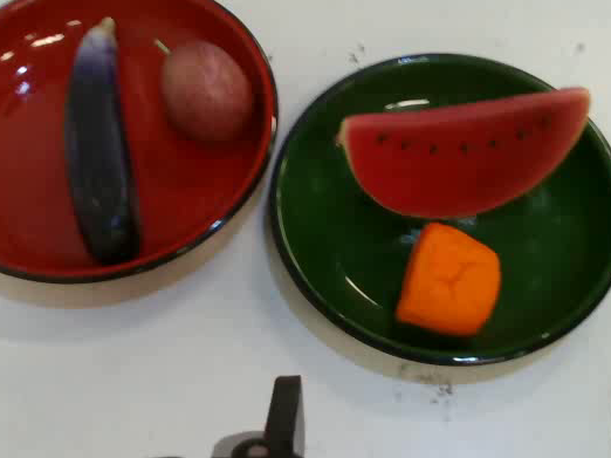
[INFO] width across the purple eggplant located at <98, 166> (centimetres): 4
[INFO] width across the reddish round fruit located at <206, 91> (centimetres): 6
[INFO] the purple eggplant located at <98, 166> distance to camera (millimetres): 444
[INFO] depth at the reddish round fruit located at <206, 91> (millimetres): 451
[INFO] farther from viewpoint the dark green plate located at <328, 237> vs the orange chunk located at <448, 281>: dark green plate
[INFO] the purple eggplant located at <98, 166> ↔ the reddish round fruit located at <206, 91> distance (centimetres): 8
